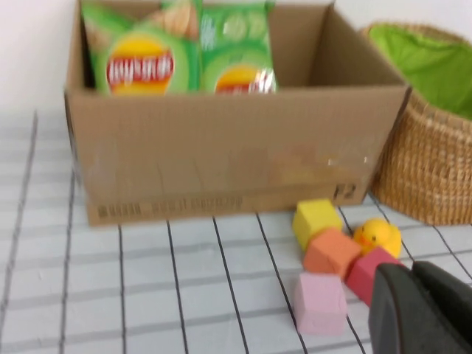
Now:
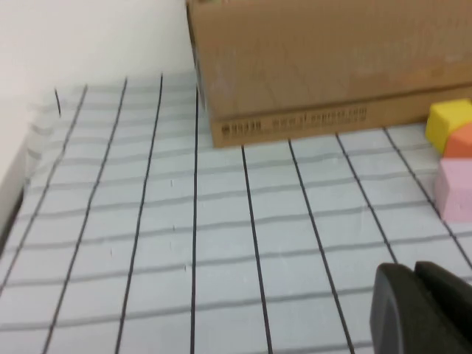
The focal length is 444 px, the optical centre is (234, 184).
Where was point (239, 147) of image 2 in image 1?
[116, 227]
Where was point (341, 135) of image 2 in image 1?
[217, 219]
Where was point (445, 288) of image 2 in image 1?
on the gripper
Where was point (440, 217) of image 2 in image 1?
[296, 329]
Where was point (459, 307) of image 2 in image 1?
on the gripper
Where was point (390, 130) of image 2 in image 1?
[262, 218]
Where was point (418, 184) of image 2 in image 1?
[281, 286]
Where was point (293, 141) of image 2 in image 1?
[171, 223]
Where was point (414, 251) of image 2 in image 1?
out of view
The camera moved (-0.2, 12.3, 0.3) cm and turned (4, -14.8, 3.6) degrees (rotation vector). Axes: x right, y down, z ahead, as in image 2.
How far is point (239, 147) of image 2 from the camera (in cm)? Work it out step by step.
Same point in image 1: (116, 227)
Lens distortion: small
Corrected for the turn = (116, 227) rotated by (-4, 14.8, -3.6) degrees = (237, 260)
Disparity in y = 260 − 147 = 113 px
Pixels from centre = 260 − 184 = 76 px
Depth = (focal length × move down − pixels from centre × move ahead) ÷ disparity = (444 × 12.3 − 76 × 0.3) ÷ 113 = (5461.2 − 22.8) ÷ 113 = 5438.4 ÷ 113 = 48.1 cm
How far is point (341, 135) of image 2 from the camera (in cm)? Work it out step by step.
Same point in image 1: (217, 219)
Lens distortion: small
Corrected for the turn = (217, 219) rotated by (-4, 14.8, -3.6) degrees = (337, 249)
Disparity in y = 249 − 135 = 114 px
Pixels from centre = 249 − 184 = 65 px
Depth = (focal length × move down − pixels from centre × move ahead) ÷ disparity = (444 × 12.3 − 65 × 0.3) ÷ 114 = (5461.2 − 19.5) ÷ 114 = 5441.7 ÷ 114 = 47.7 cm
